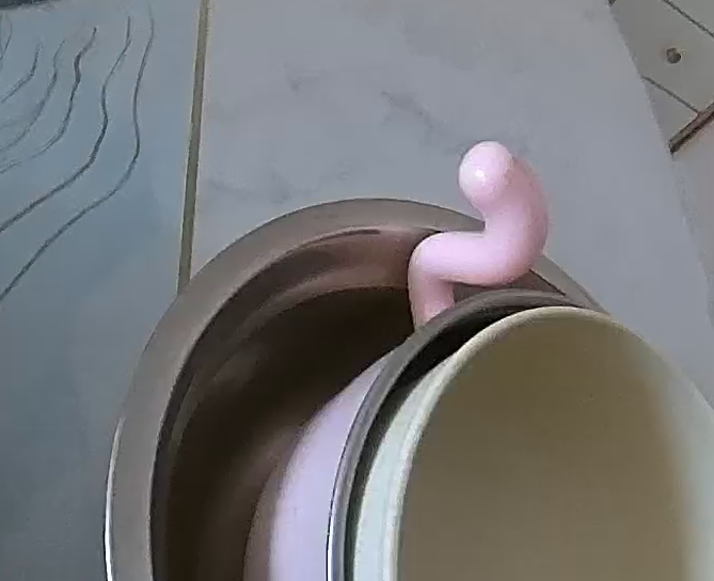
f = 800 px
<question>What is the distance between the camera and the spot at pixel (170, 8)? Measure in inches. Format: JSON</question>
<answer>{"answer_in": 12.9}</answer>
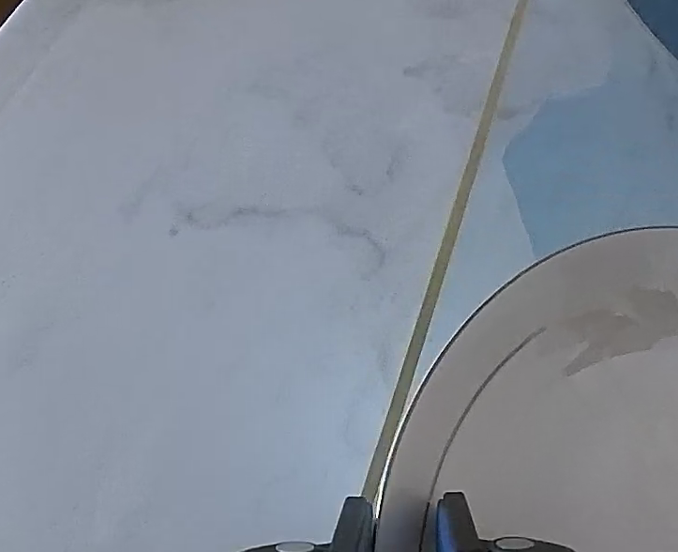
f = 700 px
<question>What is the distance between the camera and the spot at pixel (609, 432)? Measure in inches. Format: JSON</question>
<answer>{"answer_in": 7.1}</answer>
